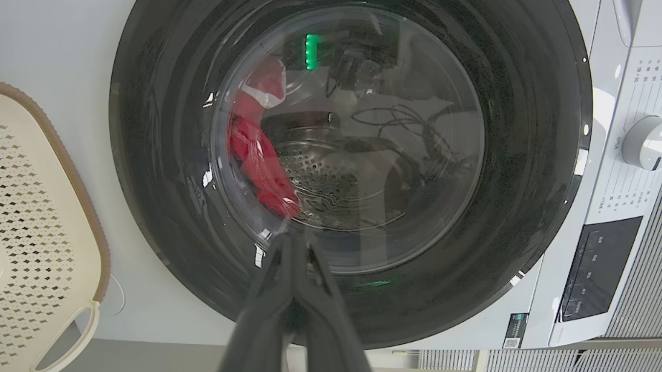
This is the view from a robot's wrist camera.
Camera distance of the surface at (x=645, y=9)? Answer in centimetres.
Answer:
31.7 centimetres
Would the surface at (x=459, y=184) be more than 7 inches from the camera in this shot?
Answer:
yes
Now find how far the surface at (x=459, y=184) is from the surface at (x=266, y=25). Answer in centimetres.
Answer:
25.8 centimetres
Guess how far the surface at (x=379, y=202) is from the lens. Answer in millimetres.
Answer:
447 millimetres
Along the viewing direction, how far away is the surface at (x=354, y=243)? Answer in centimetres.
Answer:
45.6 centimetres
